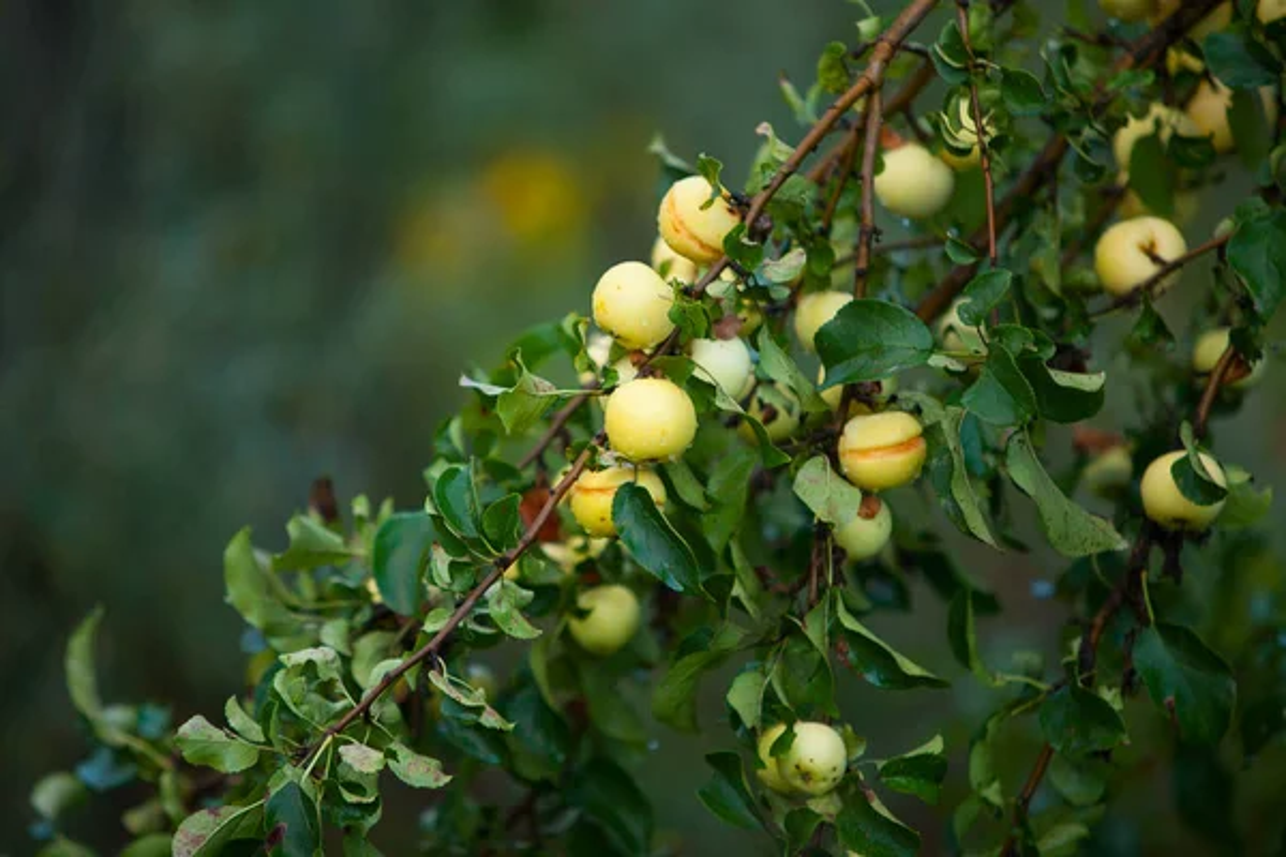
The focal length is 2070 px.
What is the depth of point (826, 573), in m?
0.90
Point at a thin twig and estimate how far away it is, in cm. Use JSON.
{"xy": [866, 196], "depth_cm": 89.4}
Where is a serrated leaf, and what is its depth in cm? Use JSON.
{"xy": [1057, 506], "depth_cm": 86.5}
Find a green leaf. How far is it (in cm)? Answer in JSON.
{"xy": [954, 476], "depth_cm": 85.6}
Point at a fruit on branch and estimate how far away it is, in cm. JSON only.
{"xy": [1137, 253], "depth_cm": 99.3}
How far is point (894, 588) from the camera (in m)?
1.11
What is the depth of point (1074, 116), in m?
0.95
